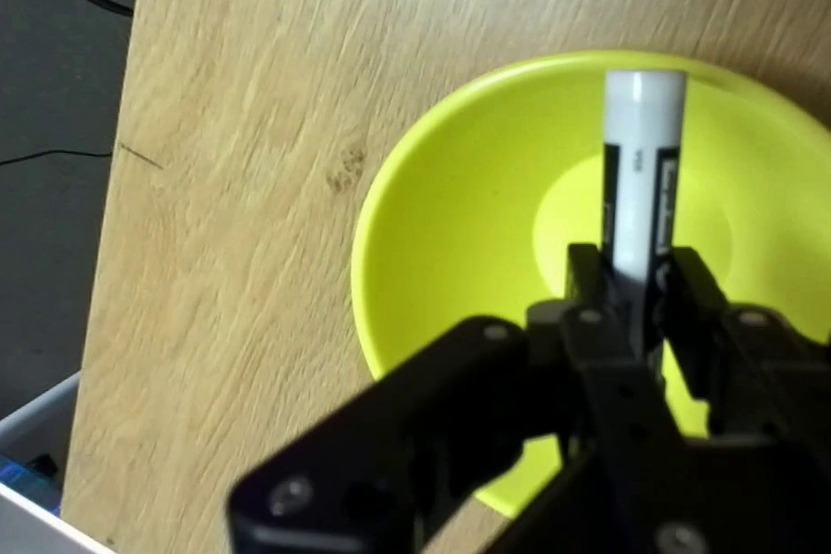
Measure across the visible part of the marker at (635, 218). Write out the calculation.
Physical size ≈ 1.6 cm
Opposite edges: (603, 216), (672, 222)
Size in the image = sqrt((672 - 603)^2 + (222 - 216)^2) = 69 px
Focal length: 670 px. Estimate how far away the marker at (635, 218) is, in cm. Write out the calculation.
Depth = focal length * physical size / size in the image = 670 * 1.6 / 69 = 15.5 cm
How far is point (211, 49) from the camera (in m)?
0.304
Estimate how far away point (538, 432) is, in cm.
12.5
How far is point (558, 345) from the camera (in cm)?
12.6
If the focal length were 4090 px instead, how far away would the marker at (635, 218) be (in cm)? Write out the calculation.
Depth = focal length * physical size / size in the image = 4090 * 1.6 / 69 = 94.8 cm
